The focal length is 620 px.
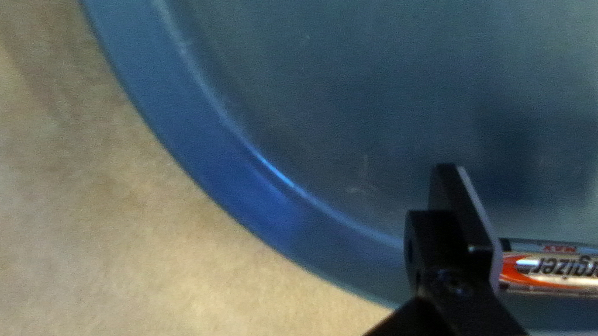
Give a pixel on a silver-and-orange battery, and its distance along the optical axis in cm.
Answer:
(568, 286), 15.2 cm

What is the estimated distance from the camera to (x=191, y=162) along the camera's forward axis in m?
0.162

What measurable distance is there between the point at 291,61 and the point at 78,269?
105 millimetres

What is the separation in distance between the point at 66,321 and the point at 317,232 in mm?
104

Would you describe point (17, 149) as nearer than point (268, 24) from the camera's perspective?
No

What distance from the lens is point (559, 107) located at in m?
0.169

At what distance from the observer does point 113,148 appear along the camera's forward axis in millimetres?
191

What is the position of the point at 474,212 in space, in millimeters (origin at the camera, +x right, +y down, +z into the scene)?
(37, 9, 128)

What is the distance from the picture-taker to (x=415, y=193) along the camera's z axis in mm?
182

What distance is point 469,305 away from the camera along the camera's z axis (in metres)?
0.106

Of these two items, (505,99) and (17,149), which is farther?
(17,149)

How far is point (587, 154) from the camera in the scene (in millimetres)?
173

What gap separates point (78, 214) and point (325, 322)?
8.9 centimetres

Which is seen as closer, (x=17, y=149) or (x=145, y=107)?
(x=145, y=107)

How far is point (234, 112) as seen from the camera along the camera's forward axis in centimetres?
17.5

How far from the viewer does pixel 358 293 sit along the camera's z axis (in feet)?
0.568

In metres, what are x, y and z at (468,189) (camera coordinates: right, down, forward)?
(0.038, 0.005, 0.136)

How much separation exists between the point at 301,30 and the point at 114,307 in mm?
118
